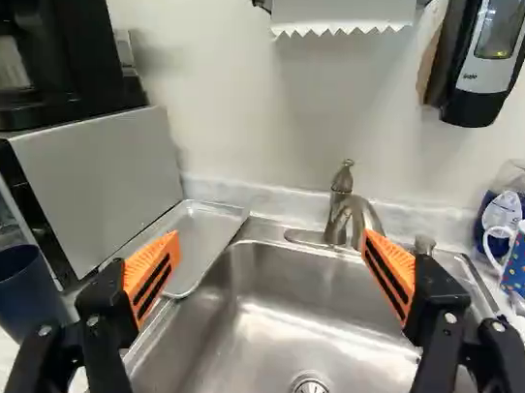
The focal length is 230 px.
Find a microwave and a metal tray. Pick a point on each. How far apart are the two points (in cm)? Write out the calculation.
Microwave: at (72, 189), depth ≈ 42.4 cm
Metal tray: at (205, 225), depth ≈ 66.9 cm
Difference in the image plane ≈ 21.0 cm
Depth difference = 66.9 − 42.4 = 24.5 cm
Distance = √(difference in the image plane² + depth difference²) = √(21.0² + 24.5²) = 32.3 cm
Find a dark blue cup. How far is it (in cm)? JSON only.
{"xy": [12, 285], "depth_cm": 30.1}
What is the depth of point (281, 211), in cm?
69.3
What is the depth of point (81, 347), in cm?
9.4
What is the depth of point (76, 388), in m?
0.328
